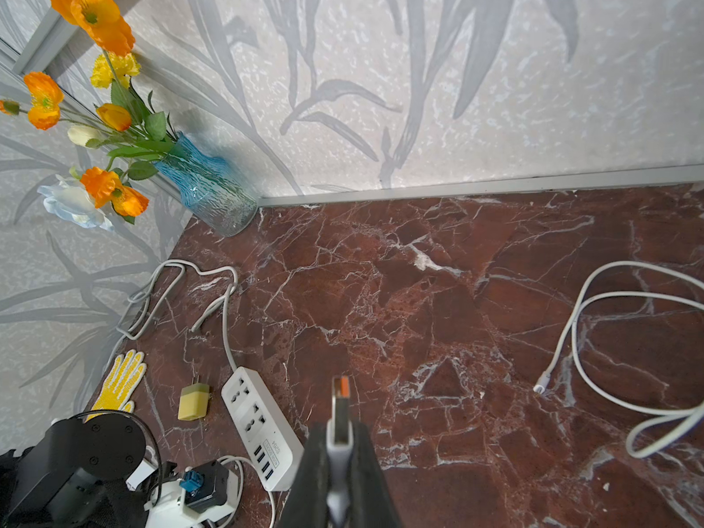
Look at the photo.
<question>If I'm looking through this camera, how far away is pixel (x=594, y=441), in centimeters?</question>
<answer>25.9 centimeters</answer>
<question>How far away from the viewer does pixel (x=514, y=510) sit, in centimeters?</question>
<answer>26.1 centimeters</answer>
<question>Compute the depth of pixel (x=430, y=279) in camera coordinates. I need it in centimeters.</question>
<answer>39.3 centimeters</answer>
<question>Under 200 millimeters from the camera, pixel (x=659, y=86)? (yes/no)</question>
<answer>No</answer>
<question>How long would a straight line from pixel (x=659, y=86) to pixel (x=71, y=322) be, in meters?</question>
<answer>1.014 meters</answer>
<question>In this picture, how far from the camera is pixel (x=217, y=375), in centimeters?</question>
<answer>48.8 centimeters</answer>
